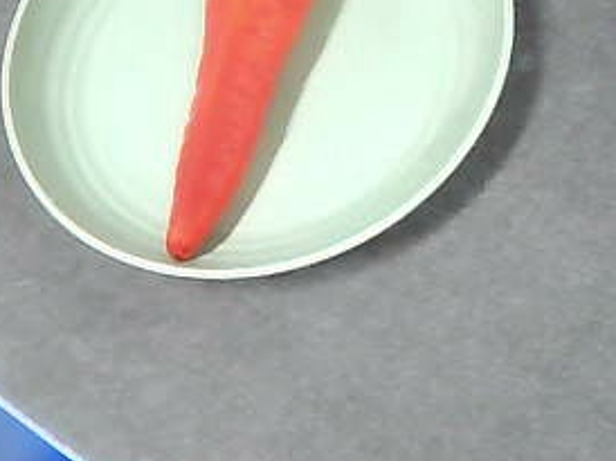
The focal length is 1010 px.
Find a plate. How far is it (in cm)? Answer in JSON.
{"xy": [390, 86], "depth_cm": 40.0}
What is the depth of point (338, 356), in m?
0.369
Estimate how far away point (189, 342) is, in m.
0.387
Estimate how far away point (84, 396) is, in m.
0.391
